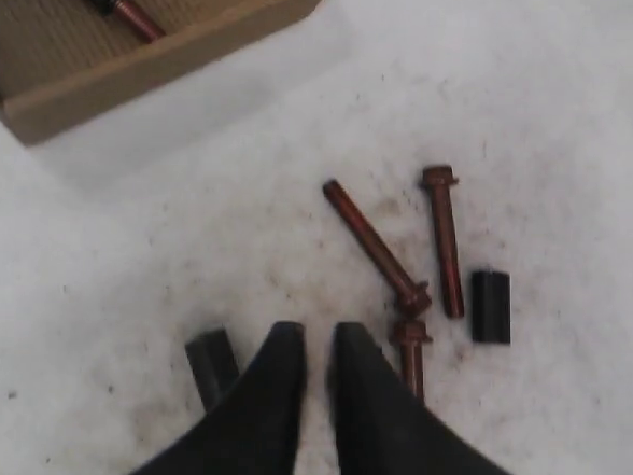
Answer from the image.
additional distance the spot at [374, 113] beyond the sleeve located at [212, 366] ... 60 mm
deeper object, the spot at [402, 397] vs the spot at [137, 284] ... the spot at [137, 284]
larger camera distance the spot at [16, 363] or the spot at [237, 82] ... the spot at [237, 82]
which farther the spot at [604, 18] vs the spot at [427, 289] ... the spot at [604, 18]
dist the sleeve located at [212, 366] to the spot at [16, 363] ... 74 mm
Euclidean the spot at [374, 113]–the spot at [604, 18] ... 180 mm
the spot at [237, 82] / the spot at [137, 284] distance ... 105 mm
